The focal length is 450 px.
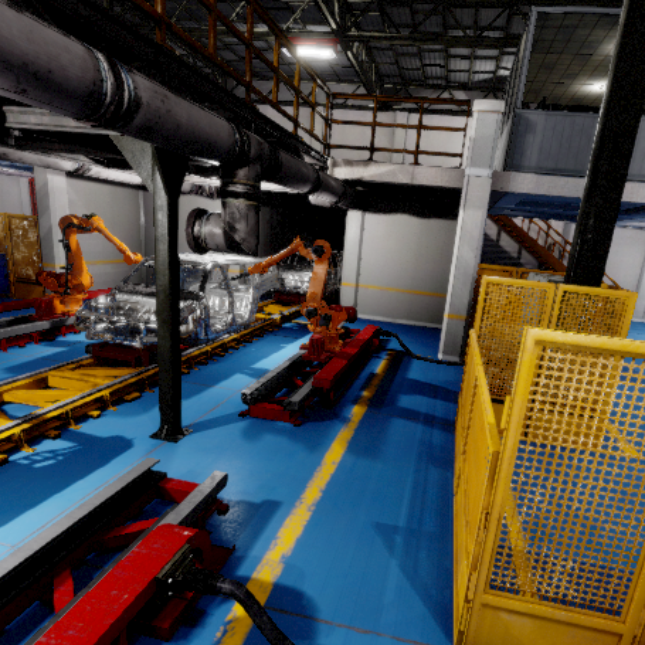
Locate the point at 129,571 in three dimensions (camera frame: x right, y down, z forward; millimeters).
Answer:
(-1123, 1478, 2663)

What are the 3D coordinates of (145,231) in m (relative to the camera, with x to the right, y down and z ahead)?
(-5.88, -2.96, 16.37)

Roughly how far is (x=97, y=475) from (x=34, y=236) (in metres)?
10.4

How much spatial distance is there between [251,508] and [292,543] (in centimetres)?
66

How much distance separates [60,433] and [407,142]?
19.6 m

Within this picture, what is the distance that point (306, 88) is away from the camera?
22.2 metres

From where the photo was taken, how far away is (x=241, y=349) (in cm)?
998

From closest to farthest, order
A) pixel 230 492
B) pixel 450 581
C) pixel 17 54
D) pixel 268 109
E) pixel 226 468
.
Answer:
pixel 17 54
pixel 450 581
pixel 230 492
pixel 226 468
pixel 268 109

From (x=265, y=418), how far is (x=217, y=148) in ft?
11.4

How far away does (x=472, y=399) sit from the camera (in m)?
4.39

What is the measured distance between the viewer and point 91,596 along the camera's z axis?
8.14 feet

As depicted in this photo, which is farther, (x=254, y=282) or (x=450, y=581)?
(x=254, y=282)

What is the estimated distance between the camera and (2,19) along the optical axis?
108 inches

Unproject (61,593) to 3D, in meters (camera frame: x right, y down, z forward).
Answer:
(-1.72, 1.81, 3.04)

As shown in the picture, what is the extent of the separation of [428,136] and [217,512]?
20426 mm

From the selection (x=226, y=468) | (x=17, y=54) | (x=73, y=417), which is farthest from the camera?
(x=73, y=417)

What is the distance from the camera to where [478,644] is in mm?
2731

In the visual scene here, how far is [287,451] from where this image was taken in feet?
18.1

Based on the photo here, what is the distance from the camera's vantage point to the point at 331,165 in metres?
10.7

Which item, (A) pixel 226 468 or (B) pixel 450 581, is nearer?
(B) pixel 450 581

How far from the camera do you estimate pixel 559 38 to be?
397 inches

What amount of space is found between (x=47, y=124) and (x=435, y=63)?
16601 millimetres
